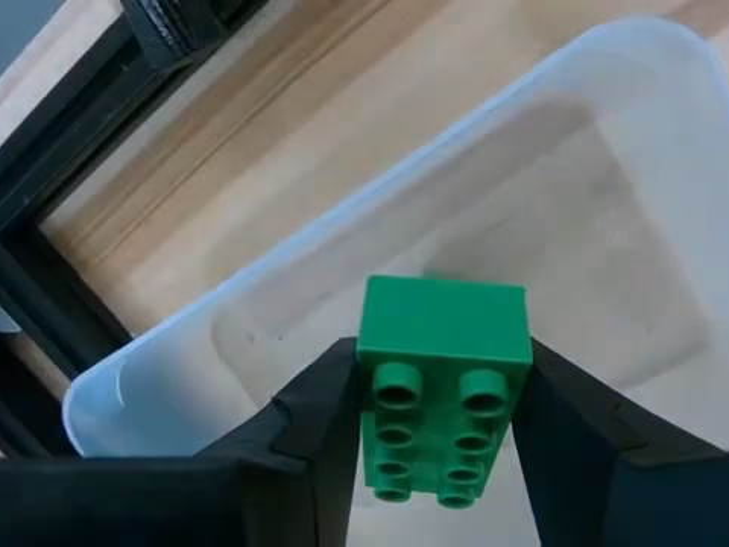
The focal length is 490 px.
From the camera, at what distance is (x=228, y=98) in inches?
6.79

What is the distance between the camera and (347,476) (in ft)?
0.279

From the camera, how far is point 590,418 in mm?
68

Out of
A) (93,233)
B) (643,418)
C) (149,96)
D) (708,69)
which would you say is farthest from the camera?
(93,233)

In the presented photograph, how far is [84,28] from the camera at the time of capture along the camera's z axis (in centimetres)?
15.9

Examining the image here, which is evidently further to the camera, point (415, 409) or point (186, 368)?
point (186, 368)

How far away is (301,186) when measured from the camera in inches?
6.97

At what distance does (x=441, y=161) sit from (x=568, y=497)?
4.69 inches

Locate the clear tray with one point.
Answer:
(691, 198)

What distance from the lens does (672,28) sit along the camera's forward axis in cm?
14.1

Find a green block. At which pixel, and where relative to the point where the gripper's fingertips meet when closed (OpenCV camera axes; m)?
[442, 386], offset (-0.001, 0.002, -0.015)

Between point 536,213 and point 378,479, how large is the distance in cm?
10.0

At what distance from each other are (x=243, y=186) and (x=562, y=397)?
139 millimetres

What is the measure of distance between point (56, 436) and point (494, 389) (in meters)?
0.207

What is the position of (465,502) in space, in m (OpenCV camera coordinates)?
(0.026, 0.058, 0.123)

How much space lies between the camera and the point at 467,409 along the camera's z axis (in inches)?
3.55

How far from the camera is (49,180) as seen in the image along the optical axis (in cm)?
18.1

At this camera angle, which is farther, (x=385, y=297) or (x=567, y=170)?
(x=567, y=170)

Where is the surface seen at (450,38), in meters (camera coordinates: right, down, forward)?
(0.027, -0.074, 0.154)
